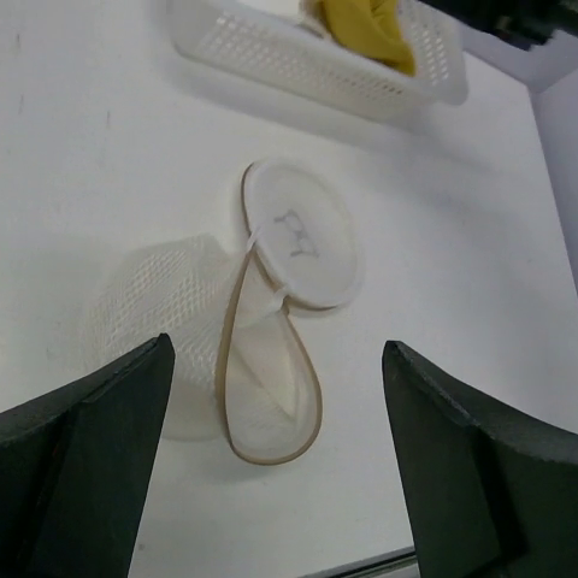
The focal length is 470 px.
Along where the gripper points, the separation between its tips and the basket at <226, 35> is 35.5 cm.
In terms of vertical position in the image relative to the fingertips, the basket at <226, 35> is further up.
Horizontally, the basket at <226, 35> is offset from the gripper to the left.
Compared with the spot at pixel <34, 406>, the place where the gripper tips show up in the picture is higher.
